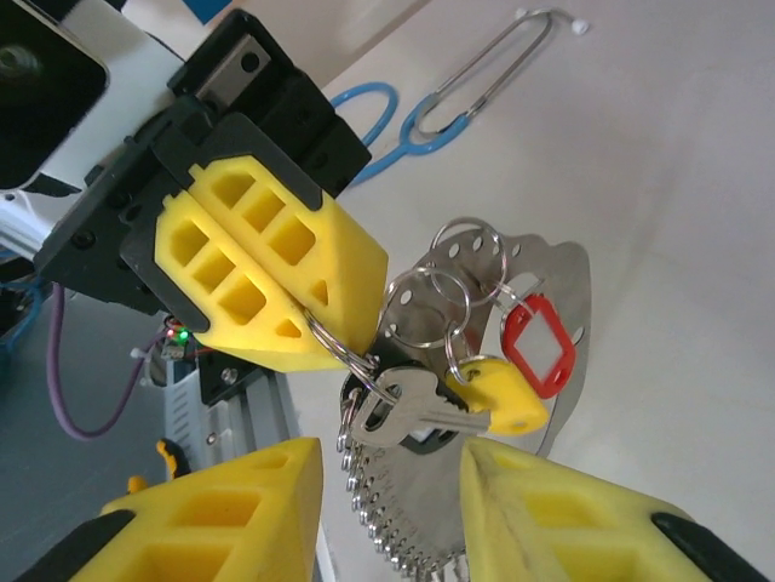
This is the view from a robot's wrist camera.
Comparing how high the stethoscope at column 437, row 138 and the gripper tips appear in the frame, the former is higher.
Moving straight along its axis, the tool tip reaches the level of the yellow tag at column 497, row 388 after 5 cm.
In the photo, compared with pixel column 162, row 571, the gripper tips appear higher.
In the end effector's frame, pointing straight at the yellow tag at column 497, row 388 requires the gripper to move down.
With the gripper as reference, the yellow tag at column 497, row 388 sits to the right.
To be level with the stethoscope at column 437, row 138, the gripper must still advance 36 cm.
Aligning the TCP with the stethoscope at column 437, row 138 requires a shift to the right.
